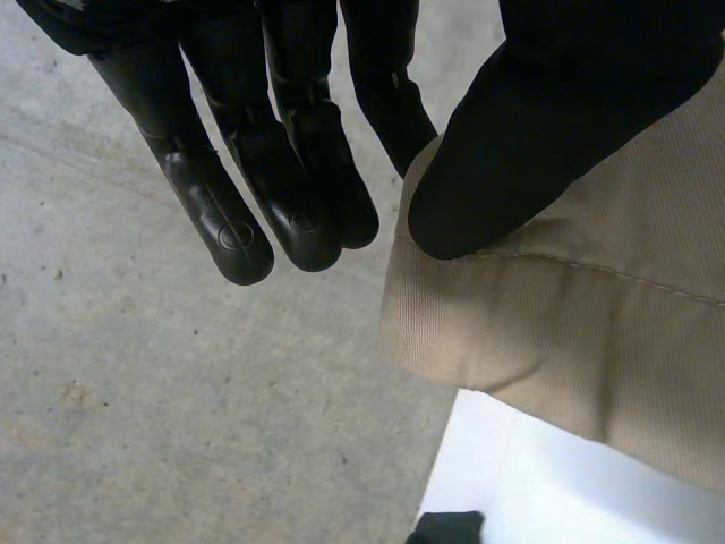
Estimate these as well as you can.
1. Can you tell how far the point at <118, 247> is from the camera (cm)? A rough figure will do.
approximately 53 centimetres
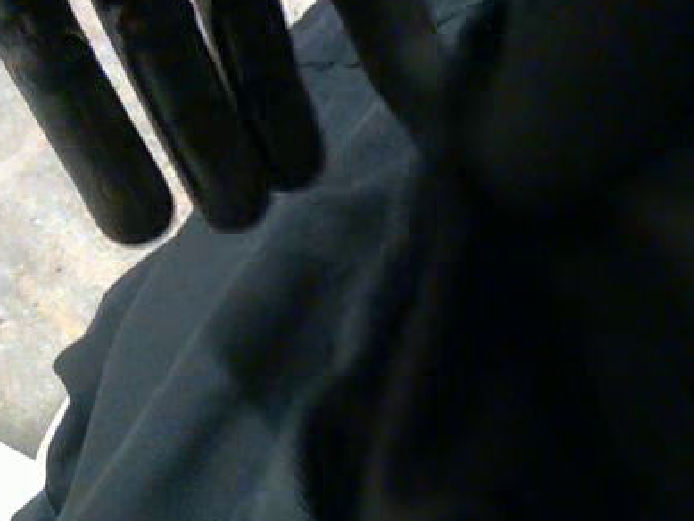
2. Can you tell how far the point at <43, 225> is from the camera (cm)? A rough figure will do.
approximately 47 centimetres
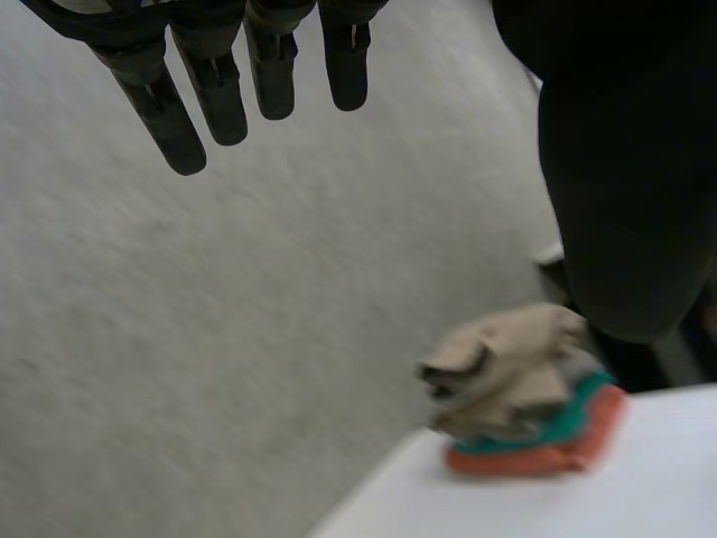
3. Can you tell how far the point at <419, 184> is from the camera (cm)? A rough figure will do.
approximately 131 centimetres
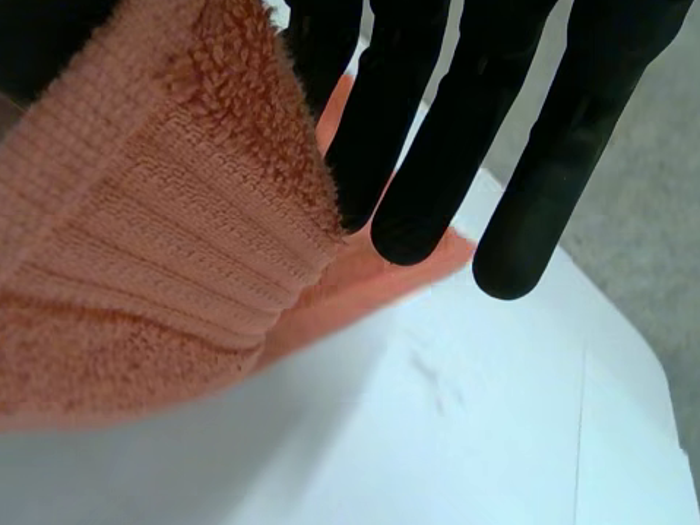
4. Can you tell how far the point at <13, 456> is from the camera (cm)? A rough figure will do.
approximately 14 centimetres
